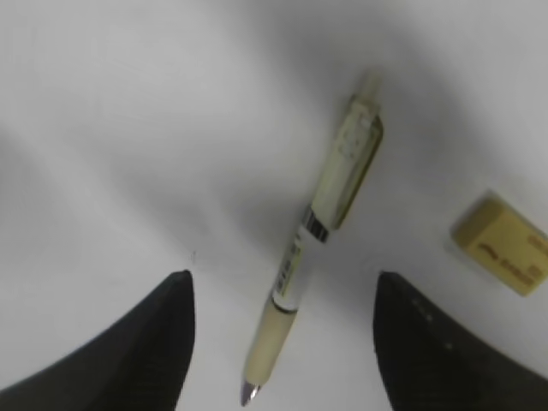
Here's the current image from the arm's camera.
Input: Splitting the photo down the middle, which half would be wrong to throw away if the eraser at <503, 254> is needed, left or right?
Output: right
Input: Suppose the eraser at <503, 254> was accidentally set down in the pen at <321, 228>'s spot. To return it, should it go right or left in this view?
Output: right
